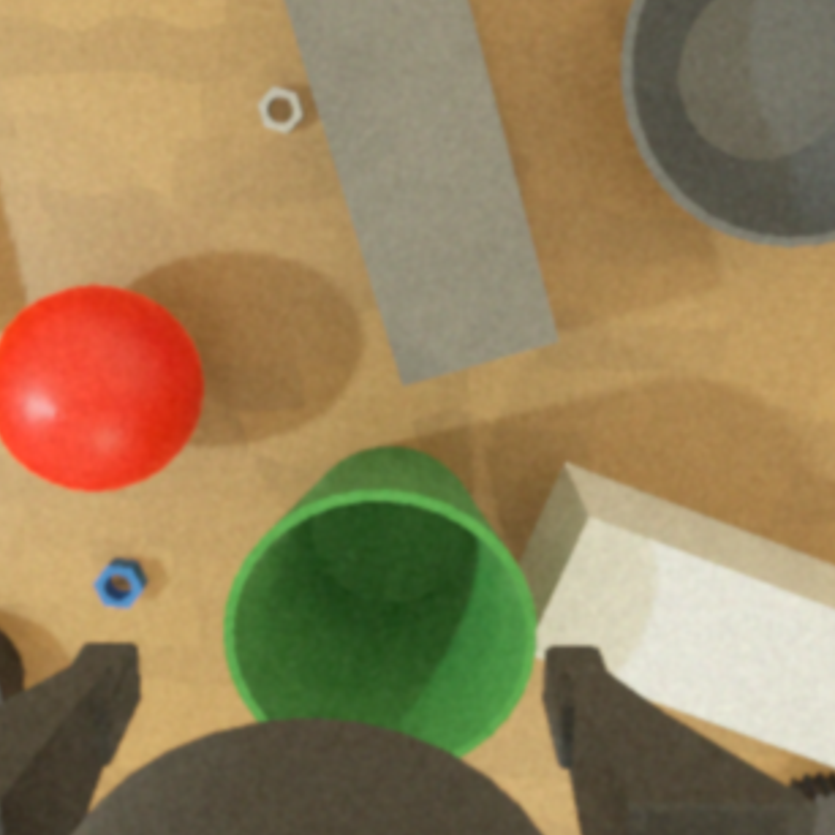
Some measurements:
Please report the distance between the fingertips and the ball at (93, 387).
139 millimeters from the fingertips.
Should the end effector go left or right so it's aligned with the nut at (297, 110)?
Easy: left.
What's the remaining forward stroke to the nut at (297, 110)?
About 171 millimeters.
